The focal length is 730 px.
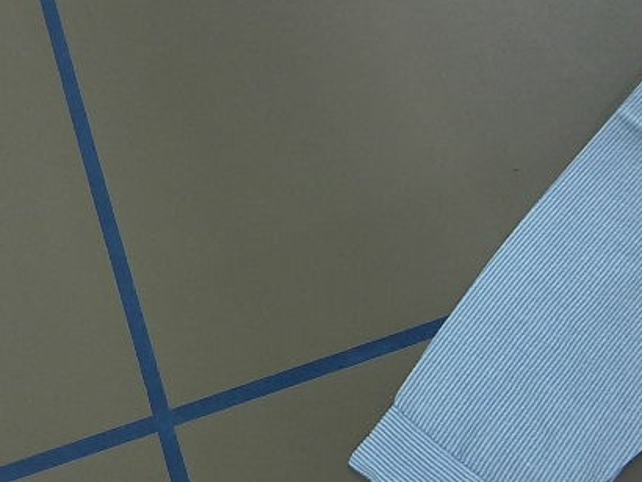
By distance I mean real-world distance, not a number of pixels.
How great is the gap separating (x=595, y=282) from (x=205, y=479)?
0.263 metres

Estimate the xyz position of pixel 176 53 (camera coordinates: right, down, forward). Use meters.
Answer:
(-0.098, -0.127, 0.495)

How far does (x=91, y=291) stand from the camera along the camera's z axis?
446mm

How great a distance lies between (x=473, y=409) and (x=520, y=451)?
0.035 m

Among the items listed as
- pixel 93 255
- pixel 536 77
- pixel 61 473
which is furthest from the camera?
pixel 536 77

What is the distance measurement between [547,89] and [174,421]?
322 millimetres

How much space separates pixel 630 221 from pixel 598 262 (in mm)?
35

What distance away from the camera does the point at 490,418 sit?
427 mm

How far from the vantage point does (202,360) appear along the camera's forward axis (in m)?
0.436

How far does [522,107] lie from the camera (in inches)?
19.26

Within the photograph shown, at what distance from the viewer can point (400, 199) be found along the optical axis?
1.537 feet

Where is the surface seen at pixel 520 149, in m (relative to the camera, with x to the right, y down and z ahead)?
(0.130, -0.060, 0.481)

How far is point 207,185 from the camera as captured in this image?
46.8 centimetres

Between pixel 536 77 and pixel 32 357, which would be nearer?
pixel 32 357

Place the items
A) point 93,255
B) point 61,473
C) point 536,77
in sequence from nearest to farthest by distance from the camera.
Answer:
point 61,473, point 93,255, point 536,77

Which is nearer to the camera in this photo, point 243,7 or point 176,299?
point 176,299

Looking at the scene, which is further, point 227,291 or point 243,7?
point 243,7

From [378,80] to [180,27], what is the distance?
0.140m

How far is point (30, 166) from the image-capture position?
469 mm

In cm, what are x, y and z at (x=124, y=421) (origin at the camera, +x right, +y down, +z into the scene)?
(-11.6, 10.7, 42.4)

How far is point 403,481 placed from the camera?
0.415 meters

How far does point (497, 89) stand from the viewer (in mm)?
493

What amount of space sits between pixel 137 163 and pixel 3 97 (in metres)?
0.103
